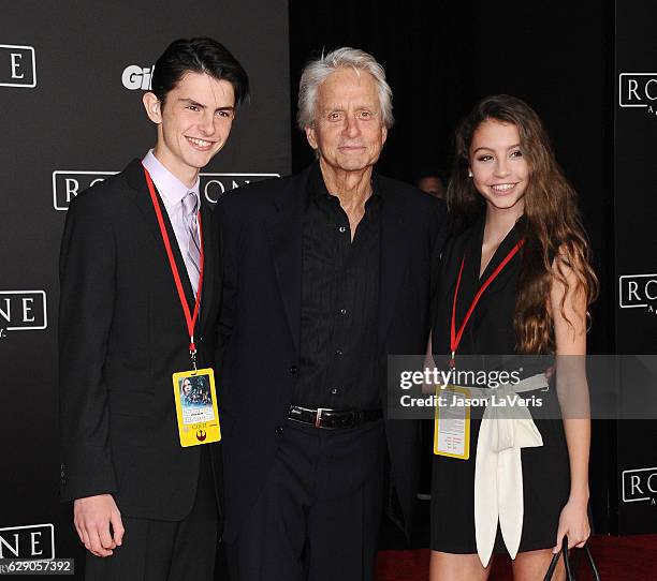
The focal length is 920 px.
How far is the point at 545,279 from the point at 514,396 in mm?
302

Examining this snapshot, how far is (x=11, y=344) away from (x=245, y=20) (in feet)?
4.94

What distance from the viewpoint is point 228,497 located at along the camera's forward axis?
8.05 ft

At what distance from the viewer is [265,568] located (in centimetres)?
242

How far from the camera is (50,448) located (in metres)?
3.35

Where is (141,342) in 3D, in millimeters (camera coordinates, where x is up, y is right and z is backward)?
(-117, -422, -2080)

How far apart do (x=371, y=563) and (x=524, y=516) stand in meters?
0.48

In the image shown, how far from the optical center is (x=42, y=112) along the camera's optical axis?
3.29m

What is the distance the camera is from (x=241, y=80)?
2338 mm

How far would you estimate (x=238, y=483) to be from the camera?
2.43 metres

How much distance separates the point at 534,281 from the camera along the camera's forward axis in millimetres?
2281

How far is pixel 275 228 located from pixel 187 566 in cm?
90

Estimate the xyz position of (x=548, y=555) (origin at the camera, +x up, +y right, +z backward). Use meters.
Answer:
(-0.67, 0.56, -2.33)

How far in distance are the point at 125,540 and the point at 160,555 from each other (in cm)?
10

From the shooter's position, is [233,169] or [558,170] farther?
[233,169]

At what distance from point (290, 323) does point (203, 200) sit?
3.75 feet

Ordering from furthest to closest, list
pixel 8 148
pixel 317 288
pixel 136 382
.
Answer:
pixel 8 148, pixel 317 288, pixel 136 382

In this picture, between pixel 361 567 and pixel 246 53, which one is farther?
pixel 246 53

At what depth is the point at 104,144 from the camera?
3.38 metres

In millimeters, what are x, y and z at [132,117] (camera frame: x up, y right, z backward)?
(641, -724, -3412)

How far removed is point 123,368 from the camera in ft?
6.81

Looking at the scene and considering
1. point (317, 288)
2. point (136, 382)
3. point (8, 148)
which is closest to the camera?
point (136, 382)
